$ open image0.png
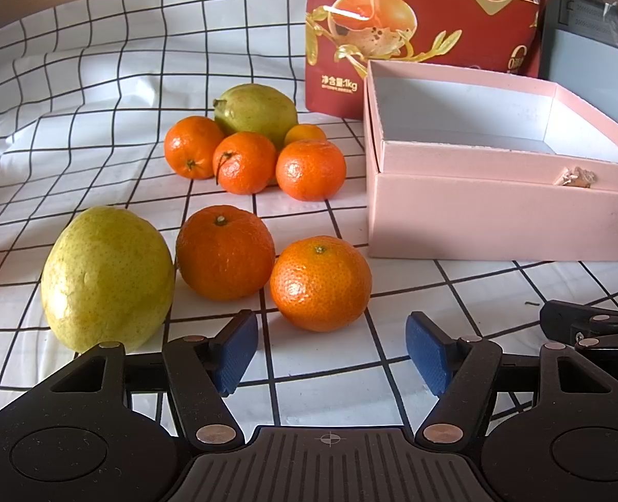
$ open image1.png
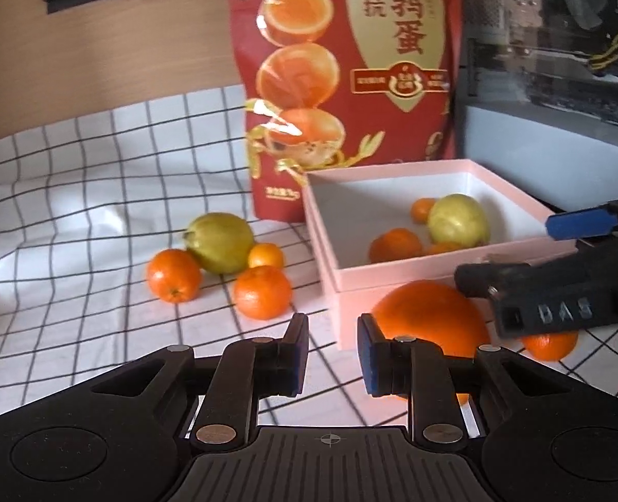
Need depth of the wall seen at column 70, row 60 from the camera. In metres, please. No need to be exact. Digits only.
0.36
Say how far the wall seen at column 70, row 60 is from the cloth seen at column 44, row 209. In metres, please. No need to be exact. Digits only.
0.18
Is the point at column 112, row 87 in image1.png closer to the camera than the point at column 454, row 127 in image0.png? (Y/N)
N.
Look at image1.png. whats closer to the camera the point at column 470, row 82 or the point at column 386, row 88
point at column 386, row 88
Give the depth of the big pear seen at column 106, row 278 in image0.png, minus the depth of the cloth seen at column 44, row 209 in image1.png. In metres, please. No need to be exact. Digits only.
-0.23
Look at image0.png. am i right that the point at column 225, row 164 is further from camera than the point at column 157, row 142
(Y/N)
N.
